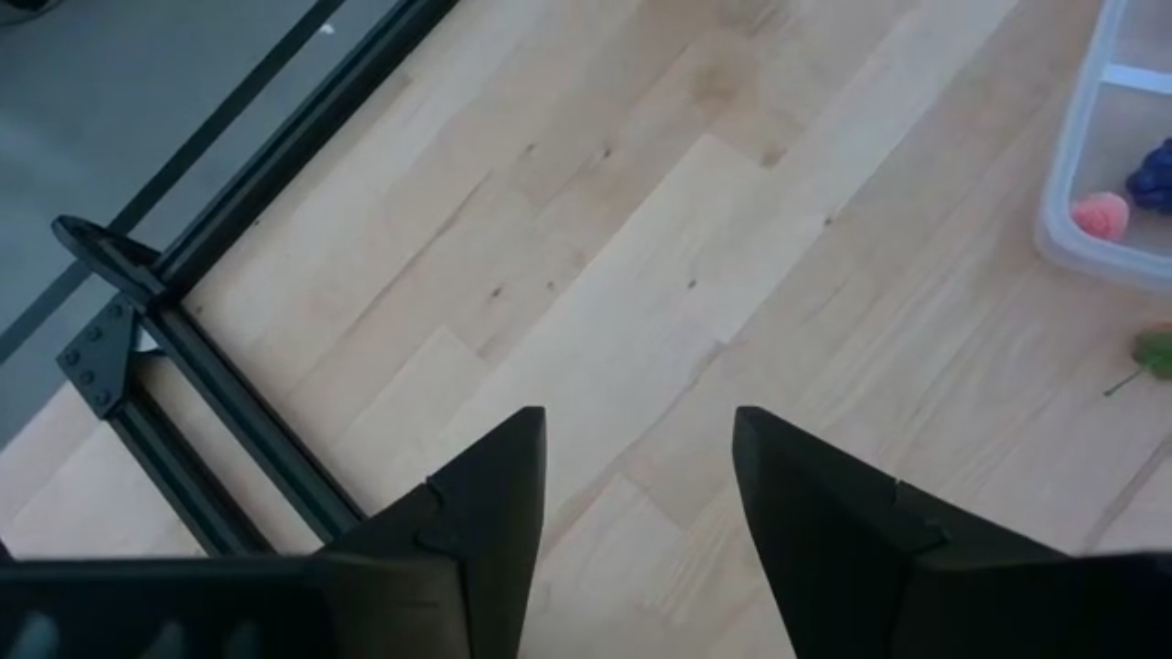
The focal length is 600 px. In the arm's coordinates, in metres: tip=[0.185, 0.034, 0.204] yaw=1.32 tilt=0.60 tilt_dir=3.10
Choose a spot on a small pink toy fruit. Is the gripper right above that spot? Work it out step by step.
Small pink toy fruit: pixel (1101, 211)
Going straight down, the gripper lands at: (670, 462)
Gap right in the picture ~ 0.212 m
Gap up in the picture ~ 0.115 m
Picture right, in the arm's axes = (cos(yaw), sin(yaw)) = (cos(1.32), sin(1.32)) = (0.248, 0.969)
Picture up, in the arm's axes = (-sin(yaw), cos(yaw)) = (-0.969, 0.248)
Move = gap right * picture right + gap up * picture up = 0.212 * (0.248, 0.969) + 0.115 * (-0.969, 0.248) = (-0.059, 0.234) m
Goal = tip + move = (0.185, 0.034) + (-0.059, 0.234) = (0.126, 0.268) m
Distance to move = sqrt((-0.059)**2 + 0.234**2) = 0.241 m
Lined up (within 0.02 m)? 0.241 >= 0.02, so no
